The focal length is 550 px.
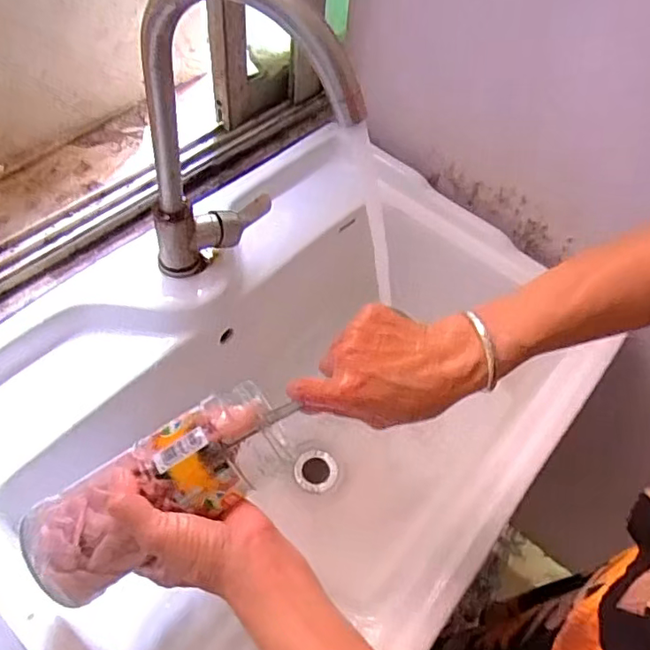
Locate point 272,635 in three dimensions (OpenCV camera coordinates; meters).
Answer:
(-0.031, 0.186, 0.335)

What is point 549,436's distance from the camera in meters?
0.56

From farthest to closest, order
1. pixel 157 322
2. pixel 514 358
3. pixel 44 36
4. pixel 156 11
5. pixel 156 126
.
pixel 44 36, pixel 157 322, pixel 156 126, pixel 156 11, pixel 514 358

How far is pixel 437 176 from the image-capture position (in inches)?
31.31

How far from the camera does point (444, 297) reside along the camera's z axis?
2.748ft

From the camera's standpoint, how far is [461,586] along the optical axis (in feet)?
1.59

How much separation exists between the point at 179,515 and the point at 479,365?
22.1 centimetres

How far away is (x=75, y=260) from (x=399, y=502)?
1.653 feet

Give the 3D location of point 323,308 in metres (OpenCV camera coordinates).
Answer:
(-0.002, -0.028, 0.907)

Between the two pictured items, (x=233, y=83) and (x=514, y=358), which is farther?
(x=233, y=83)

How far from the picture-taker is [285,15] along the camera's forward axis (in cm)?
35.1

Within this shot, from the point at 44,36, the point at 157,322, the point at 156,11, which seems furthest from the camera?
the point at 44,36

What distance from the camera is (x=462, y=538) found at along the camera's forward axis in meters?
0.51

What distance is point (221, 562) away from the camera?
1.178 feet

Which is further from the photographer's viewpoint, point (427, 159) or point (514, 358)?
point (427, 159)

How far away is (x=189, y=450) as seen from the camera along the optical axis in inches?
15.21

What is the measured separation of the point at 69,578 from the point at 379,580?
0.41 m

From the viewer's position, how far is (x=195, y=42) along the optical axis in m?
0.84

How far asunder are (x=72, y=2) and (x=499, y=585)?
1.35 meters

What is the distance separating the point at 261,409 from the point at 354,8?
0.61m

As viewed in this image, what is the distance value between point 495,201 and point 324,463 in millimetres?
429

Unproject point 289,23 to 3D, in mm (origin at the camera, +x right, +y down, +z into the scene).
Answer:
(-23, -194, 355)

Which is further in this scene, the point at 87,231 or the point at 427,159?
the point at 427,159
